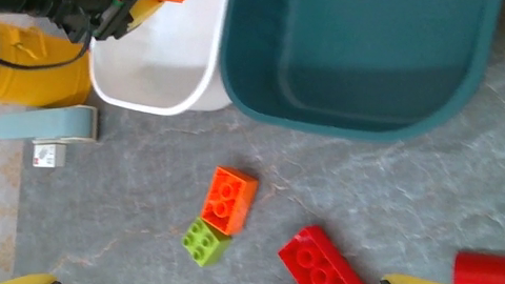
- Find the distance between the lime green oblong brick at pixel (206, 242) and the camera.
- 13.8 in.
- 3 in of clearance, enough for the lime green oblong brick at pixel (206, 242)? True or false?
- True.
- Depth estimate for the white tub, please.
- 16.6 in.
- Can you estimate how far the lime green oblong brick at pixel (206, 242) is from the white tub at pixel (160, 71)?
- 7.1 in.
